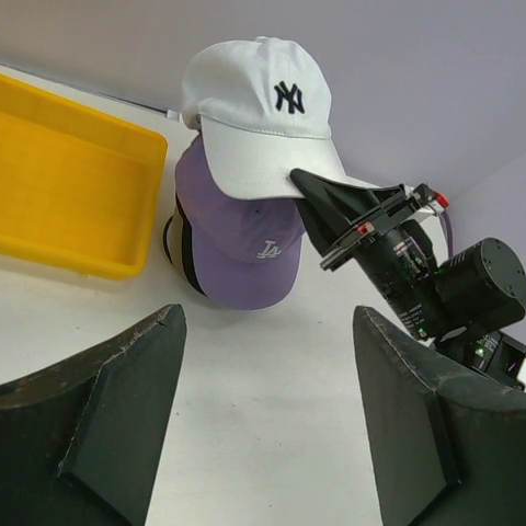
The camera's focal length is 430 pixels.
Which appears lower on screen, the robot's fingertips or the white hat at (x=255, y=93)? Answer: The robot's fingertips.
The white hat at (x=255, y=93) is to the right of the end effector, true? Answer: No.
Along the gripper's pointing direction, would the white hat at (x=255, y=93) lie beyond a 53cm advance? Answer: No.
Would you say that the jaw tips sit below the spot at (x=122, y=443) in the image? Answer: No.
